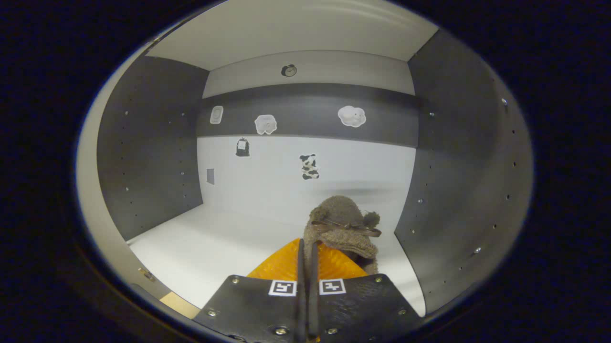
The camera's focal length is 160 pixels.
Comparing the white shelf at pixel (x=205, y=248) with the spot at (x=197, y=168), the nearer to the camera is the white shelf at pixel (x=205, y=248).
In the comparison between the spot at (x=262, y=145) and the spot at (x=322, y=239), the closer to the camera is the spot at (x=322, y=239).
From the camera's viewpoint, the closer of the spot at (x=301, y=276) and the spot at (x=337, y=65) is the spot at (x=301, y=276).
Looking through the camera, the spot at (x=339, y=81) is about 9 inches away.
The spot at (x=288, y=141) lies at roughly 11 inches from the camera.
